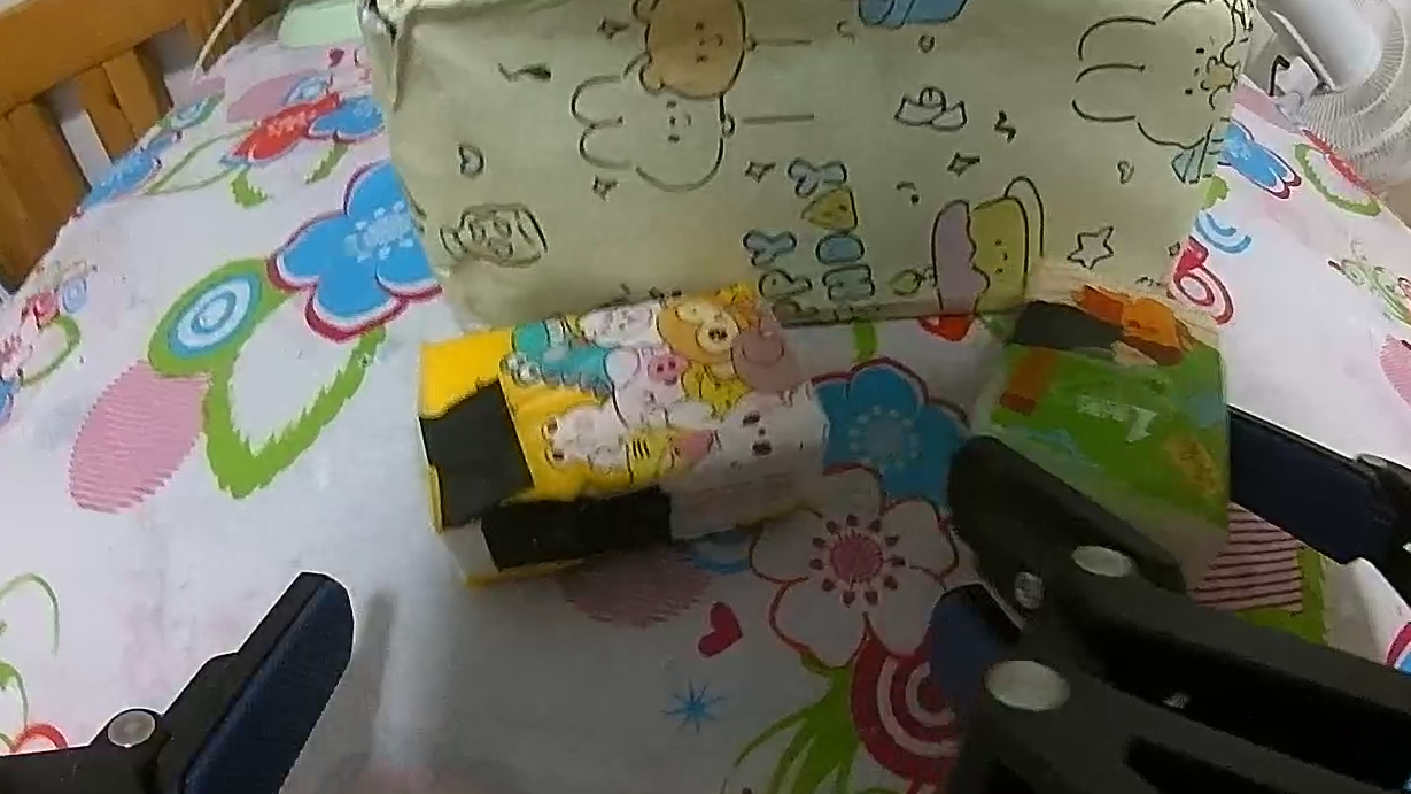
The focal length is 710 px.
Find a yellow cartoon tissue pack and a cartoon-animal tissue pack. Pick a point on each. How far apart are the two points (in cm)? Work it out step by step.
Yellow cartoon tissue pack: at (632, 424), depth ≈ 12.7 cm
Cartoon-animal tissue pack: at (1103, 387), depth ≈ 11.4 cm
Offset in the image plane ≈ 9.1 cm
Depth offset = 12.7 - 11.4 = 1.3 cm
Straight-line distance = √(offset in the image plane² + depth offset²) = √(9.1² + 1.3²) = 9.2 cm
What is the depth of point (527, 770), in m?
0.109
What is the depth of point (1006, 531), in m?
0.090
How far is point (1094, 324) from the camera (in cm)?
12.7
